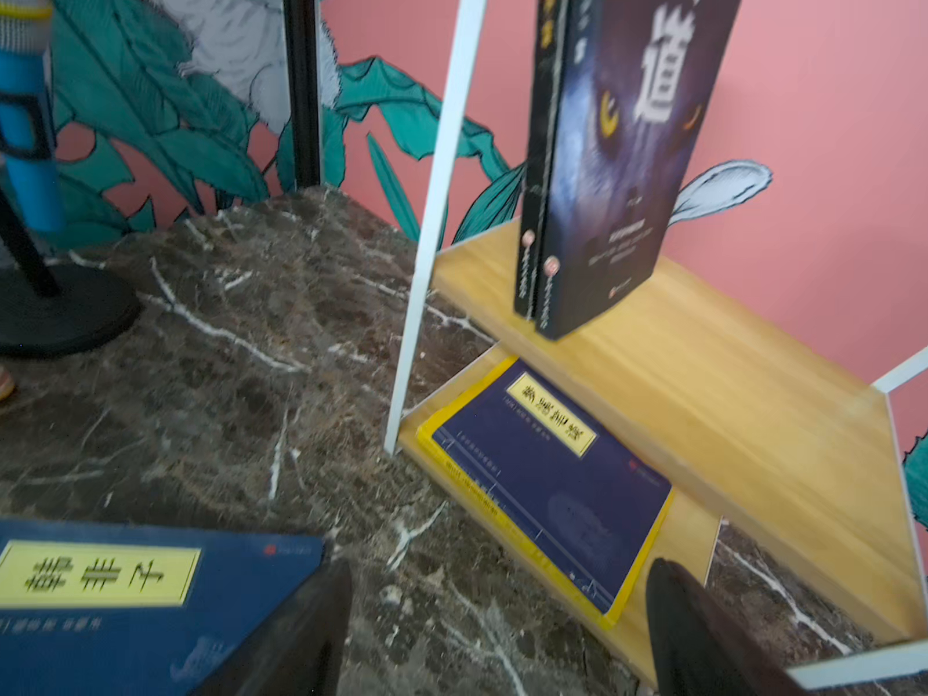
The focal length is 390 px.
> Using top-left origin pixel coordinates, which of the dark book @ (545,146) or the blue book @ (81,607) has the maximum vertical coordinate?
The blue book.
> One statement says the blue book @ (81,607) is right of the image centre; another says it is left. Which should be accepted, the first or the second?
The second.
> To look directly at the blue book @ (81,607), should a person facing the camera head-on turn right or left?
Right.
